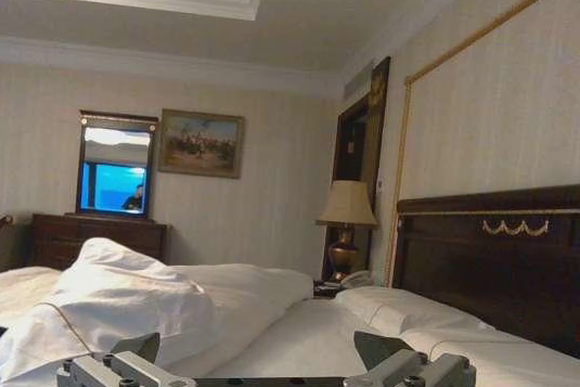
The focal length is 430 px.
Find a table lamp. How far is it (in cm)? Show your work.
Position in the image: (347, 210)
Opposite edges: (337, 182), (355, 257)
Size in the image = √((355 − 337)² + (257 − 182)²) = 77 px
Physical size ≈ 54.9 cm
Distance = focal length × physical size ÷ size in the image = 430 × 54.9 ÷ 77 = 306.6 cm
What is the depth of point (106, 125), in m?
4.099
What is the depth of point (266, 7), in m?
3.056
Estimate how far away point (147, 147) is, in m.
4.151
